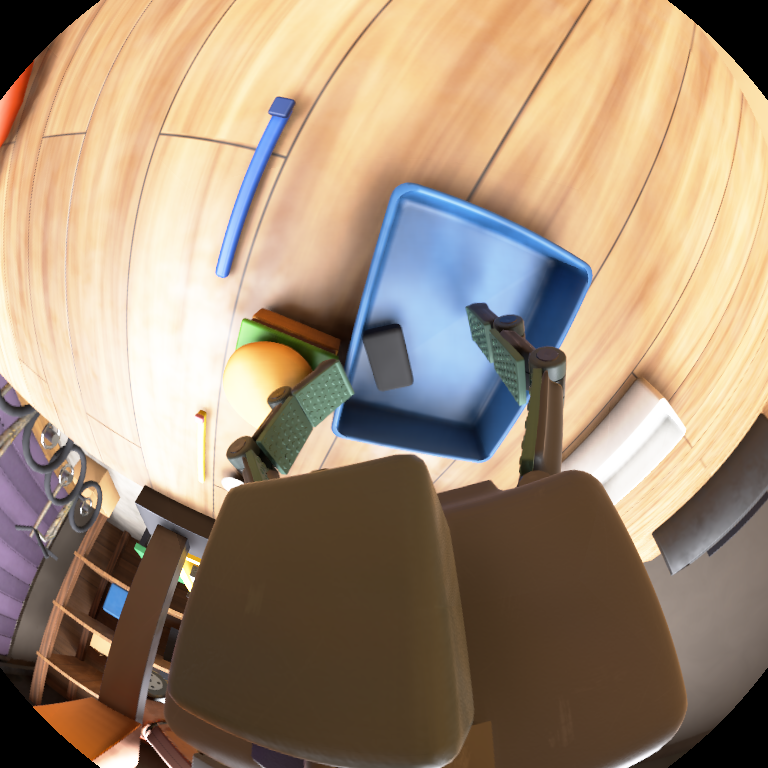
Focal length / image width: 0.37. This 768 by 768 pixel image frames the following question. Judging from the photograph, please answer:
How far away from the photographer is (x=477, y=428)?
0.24 meters

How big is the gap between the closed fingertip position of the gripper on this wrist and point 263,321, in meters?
0.09

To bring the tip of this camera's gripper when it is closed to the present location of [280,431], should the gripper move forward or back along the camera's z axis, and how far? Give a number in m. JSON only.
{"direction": "back", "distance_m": 0.040}

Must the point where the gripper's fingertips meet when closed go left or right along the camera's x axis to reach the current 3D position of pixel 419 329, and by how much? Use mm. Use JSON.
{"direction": "right", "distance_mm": 21}

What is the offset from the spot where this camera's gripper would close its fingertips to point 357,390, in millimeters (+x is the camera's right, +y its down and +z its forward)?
(-26, 22, 59)

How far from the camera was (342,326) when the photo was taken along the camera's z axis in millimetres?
204

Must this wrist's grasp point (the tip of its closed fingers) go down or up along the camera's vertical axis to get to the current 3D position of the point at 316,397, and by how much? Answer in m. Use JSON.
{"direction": "down", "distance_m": 0.024}

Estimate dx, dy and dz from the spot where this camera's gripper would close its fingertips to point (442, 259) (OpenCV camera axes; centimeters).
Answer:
(3.4, -6.5, 0.2)

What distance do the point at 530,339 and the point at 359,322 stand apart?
0.13m

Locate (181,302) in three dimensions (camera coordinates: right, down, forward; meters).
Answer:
(-0.166, -0.067, 0.188)

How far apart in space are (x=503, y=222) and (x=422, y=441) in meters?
0.16

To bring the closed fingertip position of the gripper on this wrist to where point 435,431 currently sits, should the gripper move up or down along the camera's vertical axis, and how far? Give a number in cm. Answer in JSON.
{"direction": "down", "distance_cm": 5.6}

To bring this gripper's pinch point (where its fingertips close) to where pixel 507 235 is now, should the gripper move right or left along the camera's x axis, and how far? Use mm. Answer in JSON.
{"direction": "right", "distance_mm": 76}

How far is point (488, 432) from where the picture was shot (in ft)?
0.74

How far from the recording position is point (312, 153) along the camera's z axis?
0.14m

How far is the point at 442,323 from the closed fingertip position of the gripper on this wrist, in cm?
5.3

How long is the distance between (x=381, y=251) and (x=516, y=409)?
0.14m

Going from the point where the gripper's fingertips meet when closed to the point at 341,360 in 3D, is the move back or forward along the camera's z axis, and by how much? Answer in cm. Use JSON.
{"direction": "forward", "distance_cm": 4.8}

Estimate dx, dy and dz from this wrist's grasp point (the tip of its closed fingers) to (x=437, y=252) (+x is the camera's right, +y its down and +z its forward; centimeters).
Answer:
(3.0, -6.8, 0.0)

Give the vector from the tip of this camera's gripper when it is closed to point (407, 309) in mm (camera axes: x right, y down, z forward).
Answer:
(11, -34, 22)
